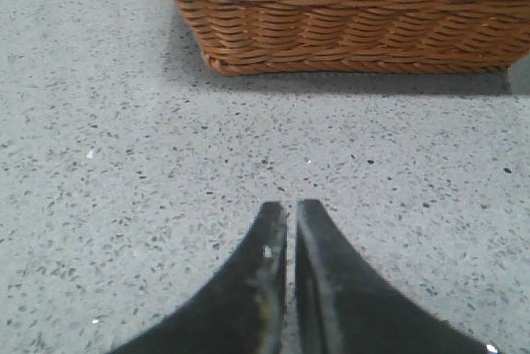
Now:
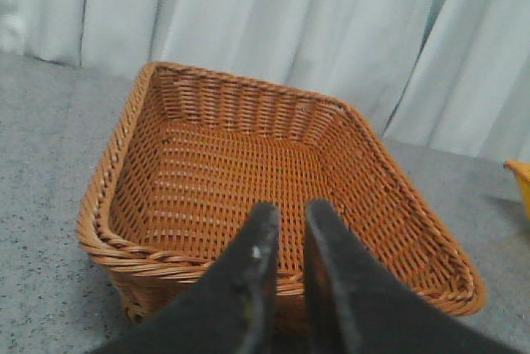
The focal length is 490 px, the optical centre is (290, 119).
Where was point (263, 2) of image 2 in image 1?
out of view
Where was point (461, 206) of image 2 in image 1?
out of view
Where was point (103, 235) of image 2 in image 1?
out of view
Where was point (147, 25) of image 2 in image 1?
out of view
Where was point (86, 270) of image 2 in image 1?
[157, 37]
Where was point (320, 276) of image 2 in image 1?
on the gripper
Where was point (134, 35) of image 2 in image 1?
out of view
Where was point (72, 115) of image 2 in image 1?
out of view
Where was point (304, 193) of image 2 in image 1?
out of view
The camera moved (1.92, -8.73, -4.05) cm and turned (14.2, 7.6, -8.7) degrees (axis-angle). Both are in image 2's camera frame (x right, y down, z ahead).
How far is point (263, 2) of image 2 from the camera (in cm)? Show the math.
Same point in image 1: out of view, so can't triangulate
Estimated depth ≈ 61.6 cm
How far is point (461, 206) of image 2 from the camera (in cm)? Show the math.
Same point in image 1: out of view, so can't triangulate
Estimated depth ≈ 57.8 cm
